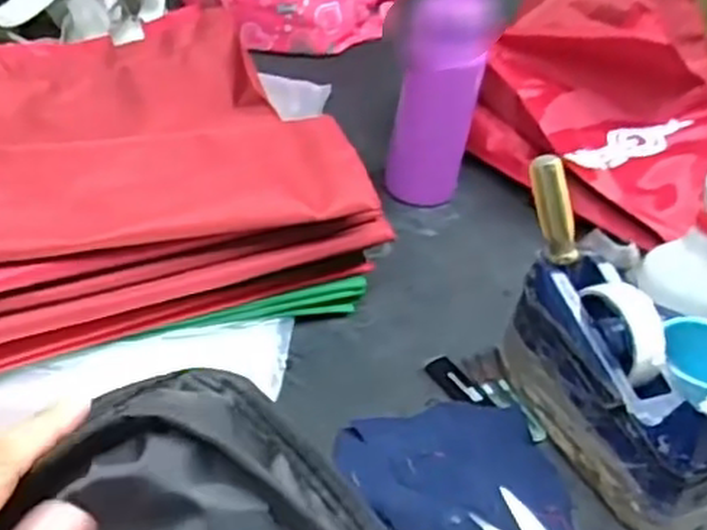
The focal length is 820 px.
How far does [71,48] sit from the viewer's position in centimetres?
81.1

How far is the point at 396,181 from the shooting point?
2.911ft

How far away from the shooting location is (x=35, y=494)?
25.5 centimetres

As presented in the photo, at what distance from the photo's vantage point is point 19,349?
60.5 centimetres

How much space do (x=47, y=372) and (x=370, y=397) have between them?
25.7cm

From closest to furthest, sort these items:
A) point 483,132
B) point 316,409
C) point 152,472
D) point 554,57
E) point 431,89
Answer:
point 152,472, point 316,409, point 431,89, point 483,132, point 554,57

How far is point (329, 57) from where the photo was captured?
1.147 m

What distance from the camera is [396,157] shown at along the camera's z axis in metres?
0.875

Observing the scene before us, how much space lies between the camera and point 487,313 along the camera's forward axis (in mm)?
752

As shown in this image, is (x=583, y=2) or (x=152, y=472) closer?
(x=152, y=472)

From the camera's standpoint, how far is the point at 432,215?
2.824 feet

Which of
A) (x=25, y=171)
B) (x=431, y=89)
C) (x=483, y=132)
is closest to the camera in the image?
(x=25, y=171)

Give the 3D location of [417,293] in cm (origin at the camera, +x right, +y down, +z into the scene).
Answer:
(6.0, 2.7, 77.7)

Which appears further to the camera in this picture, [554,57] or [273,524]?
[554,57]

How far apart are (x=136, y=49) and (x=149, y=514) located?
66.5cm

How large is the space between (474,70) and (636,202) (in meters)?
0.260

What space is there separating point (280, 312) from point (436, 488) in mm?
206

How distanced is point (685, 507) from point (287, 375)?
311 mm

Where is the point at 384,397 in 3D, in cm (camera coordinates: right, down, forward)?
(2.5, 10.9, 67.1)

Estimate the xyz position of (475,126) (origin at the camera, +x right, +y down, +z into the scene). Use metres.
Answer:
(0.140, -0.159, 0.951)

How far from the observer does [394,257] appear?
81.9 cm

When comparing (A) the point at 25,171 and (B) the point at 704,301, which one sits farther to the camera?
(B) the point at 704,301

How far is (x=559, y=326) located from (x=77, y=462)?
442mm
